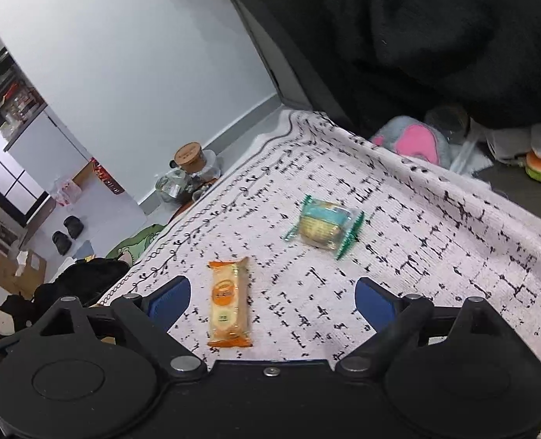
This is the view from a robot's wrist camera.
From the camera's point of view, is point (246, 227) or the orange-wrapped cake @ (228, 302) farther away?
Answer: Point (246, 227).
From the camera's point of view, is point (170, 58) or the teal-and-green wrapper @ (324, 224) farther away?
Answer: Point (170, 58).
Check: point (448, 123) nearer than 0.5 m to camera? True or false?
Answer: True.
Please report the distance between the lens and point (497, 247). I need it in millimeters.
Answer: 196 mm.
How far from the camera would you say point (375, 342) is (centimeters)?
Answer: 6.5 cm.
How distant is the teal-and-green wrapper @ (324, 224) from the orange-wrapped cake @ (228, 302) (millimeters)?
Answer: 131 mm.
